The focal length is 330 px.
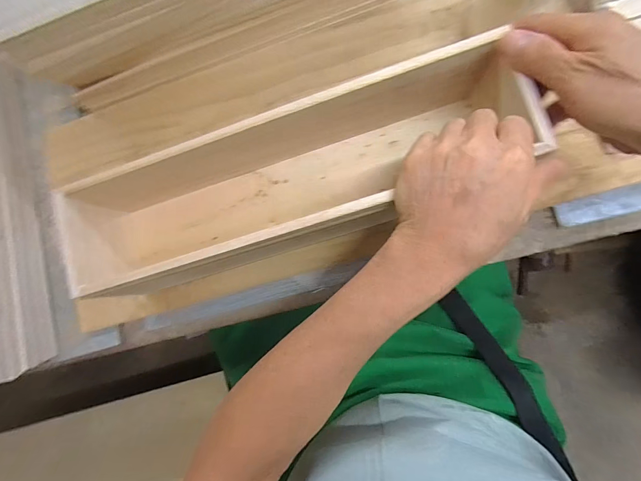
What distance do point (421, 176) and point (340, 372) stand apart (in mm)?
141

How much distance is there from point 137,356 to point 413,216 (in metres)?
1.207

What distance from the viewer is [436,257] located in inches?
8.03

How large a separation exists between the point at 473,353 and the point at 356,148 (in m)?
0.250

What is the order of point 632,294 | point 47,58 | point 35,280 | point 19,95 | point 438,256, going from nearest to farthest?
point 438,256, point 47,58, point 35,280, point 19,95, point 632,294

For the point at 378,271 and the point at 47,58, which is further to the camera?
the point at 47,58

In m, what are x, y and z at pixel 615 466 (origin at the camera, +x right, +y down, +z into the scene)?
(0.765, 0.586, 0.844)

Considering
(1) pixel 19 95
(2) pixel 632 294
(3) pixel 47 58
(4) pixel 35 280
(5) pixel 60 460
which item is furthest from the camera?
(2) pixel 632 294

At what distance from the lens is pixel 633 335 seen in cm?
90.0

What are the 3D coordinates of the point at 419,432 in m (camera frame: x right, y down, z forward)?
(0.078, 0.152, 0.257)

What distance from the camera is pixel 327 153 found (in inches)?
13.16

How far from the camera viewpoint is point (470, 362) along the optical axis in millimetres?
340

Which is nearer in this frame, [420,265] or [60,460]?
[420,265]

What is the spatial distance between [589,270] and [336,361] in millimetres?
1075

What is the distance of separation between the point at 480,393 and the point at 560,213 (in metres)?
0.194

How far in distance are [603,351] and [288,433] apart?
41.71 inches

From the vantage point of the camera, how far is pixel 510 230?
0.204 meters

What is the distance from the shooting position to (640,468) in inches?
33.20

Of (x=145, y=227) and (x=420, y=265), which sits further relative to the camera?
(x=145, y=227)

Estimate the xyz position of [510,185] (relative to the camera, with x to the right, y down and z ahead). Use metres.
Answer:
(0.113, -0.033, 0.193)

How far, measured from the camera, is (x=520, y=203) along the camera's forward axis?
199 mm

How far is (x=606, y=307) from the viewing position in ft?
3.045

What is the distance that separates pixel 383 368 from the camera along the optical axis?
13.96 inches
